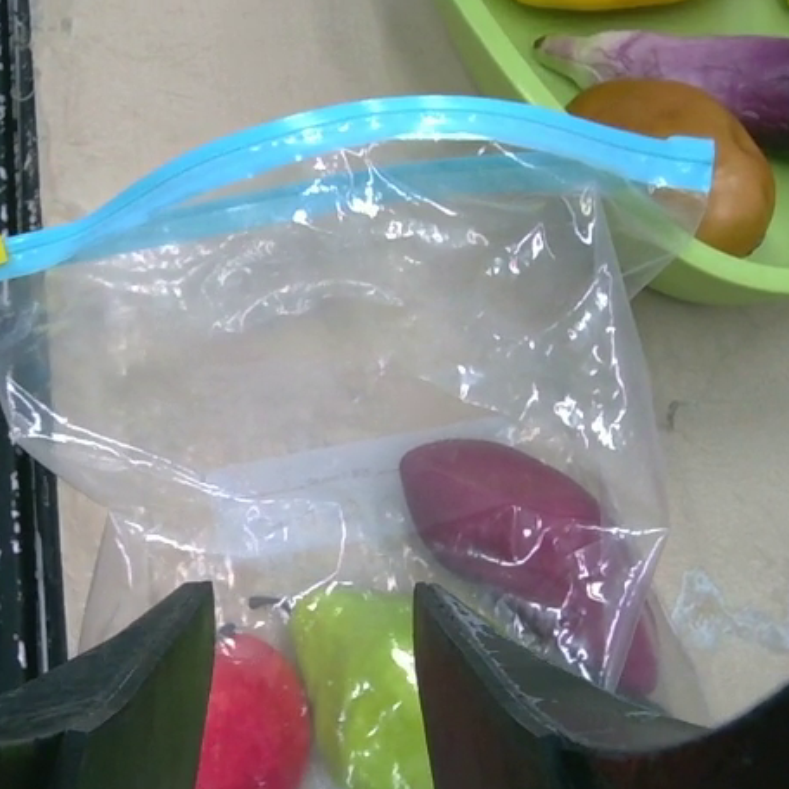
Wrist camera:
Estimate the distance from the fingertips to the green pear @ (364, 694). Use inches.

Approximately 4.1 in

In this wrist-cam shot, is the red apple @ (255, 729) on the left or the right side of the fingers?

Left

How much farther forward along the approach axis is the red apple @ (255, 729) than the fingertips, in inches?

Approximately 0.8 in

